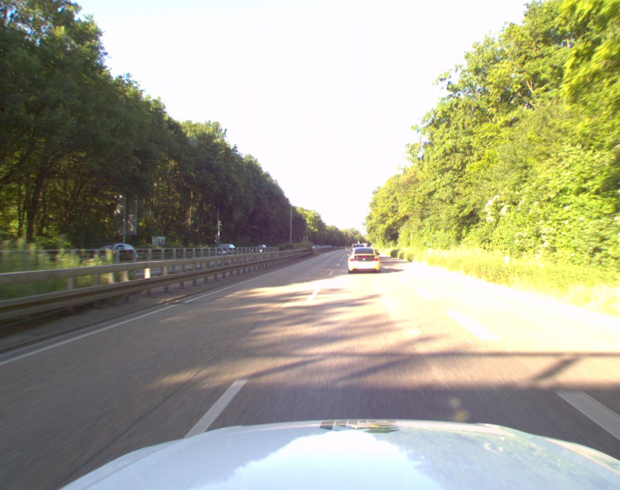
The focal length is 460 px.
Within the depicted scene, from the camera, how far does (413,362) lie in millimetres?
5982

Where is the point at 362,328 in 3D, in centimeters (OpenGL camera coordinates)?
(102, -152, -855)

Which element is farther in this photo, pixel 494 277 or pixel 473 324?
pixel 494 277

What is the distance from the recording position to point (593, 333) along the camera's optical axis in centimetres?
759

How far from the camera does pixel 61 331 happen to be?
29.3ft

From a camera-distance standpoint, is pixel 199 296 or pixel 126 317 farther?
pixel 199 296

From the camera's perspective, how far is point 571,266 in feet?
48.8

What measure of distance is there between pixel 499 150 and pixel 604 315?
22307mm

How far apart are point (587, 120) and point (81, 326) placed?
490 inches

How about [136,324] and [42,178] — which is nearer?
[136,324]

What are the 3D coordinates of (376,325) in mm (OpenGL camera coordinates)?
(1329, -1535, -8909)

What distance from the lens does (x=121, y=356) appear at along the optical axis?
698 cm

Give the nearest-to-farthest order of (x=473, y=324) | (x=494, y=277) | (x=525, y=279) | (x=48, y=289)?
(x=473, y=324) < (x=48, y=289) < (x=525, y=279) < (x=494, y=277)

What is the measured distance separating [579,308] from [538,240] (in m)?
9.78

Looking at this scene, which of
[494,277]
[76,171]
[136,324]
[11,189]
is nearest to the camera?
[136,324]

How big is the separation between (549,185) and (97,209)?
39.5 meters

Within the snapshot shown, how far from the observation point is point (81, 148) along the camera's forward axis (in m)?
35.4

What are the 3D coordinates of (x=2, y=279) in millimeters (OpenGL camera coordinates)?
(-5036, -563, -8212)

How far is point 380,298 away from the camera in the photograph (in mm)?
13140

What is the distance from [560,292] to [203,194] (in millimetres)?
71162

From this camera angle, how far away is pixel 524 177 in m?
24.7

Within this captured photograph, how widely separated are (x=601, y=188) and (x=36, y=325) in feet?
57.3

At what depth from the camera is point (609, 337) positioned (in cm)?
718
